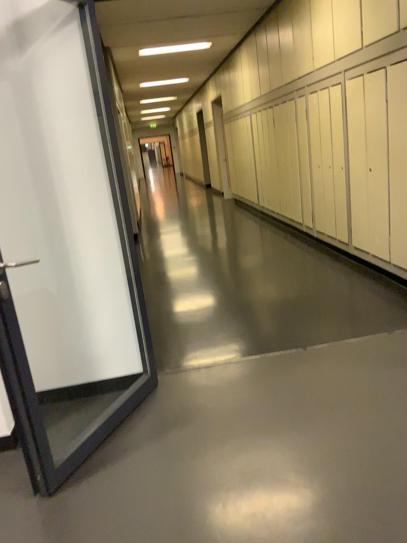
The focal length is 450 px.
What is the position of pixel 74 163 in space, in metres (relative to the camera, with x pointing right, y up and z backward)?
(-0.70, 0.56, -2.45)

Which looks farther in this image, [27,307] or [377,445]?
[27,307]

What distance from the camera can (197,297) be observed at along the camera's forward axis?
14.5ft

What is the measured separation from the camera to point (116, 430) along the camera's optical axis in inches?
94.4

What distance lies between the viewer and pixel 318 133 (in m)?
4.85

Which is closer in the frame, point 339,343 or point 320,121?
point 339,343

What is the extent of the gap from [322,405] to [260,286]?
2124mm

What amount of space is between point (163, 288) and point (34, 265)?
2.28m

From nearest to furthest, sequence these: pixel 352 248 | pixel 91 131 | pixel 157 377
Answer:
pixel 91 131 < pixel 157 377 < pixel 352 248

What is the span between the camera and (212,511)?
1779 mm

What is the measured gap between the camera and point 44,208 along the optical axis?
8.16 feet

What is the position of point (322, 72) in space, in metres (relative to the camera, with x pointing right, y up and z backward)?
(1.19, 1.93, -4.49)

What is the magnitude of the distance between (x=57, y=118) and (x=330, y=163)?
3163 mm

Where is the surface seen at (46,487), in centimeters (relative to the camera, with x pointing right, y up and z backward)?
(-68, -96, -195)

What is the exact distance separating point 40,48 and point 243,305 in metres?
2.53

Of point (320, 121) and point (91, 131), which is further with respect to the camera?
point (320, 121)

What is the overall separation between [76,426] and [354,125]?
11.3 feet

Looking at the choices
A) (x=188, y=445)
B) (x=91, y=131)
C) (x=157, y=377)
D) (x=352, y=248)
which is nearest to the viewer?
(x=188, y=445)

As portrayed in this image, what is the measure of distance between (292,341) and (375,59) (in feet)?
7.83

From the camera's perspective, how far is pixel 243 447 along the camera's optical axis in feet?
6.98

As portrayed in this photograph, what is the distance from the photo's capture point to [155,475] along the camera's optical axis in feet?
6.62

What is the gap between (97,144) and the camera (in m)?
2.42

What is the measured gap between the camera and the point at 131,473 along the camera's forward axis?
2051 millimetres
